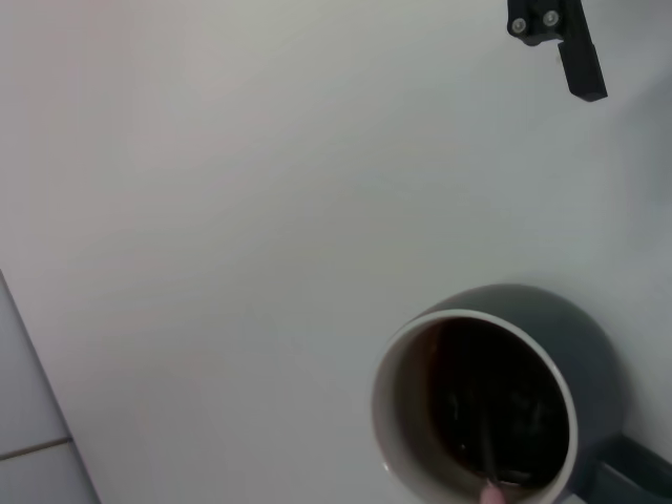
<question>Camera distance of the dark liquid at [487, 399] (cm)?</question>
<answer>about 30.0 centimeters</answer>
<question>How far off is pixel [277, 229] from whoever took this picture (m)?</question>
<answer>about 0.379 meters</answer>
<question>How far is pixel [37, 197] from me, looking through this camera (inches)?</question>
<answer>about 19.5 inches</answer>
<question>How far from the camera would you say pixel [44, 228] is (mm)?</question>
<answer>about 491 millimeters</answer>
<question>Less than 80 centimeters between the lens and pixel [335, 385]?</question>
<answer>yes</answer>
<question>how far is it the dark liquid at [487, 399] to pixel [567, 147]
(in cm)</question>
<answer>about 12.2 centimeters</answer>
